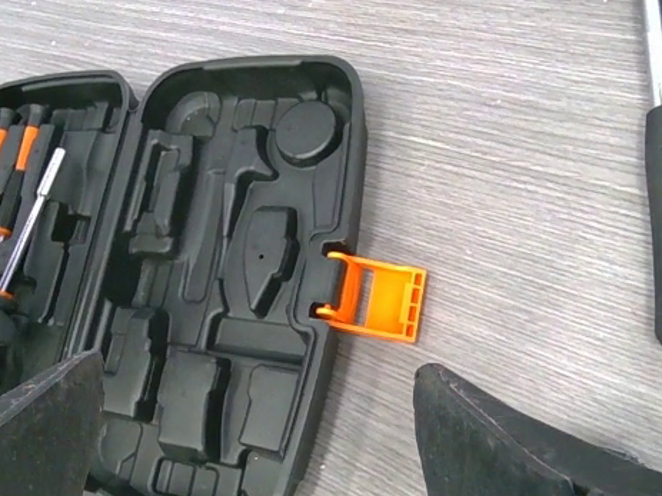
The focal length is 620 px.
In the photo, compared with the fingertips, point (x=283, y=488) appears lower.
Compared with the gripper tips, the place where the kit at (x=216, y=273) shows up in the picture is higher.
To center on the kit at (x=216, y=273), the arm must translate left.
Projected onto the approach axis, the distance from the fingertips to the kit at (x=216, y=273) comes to 14.9 cm.
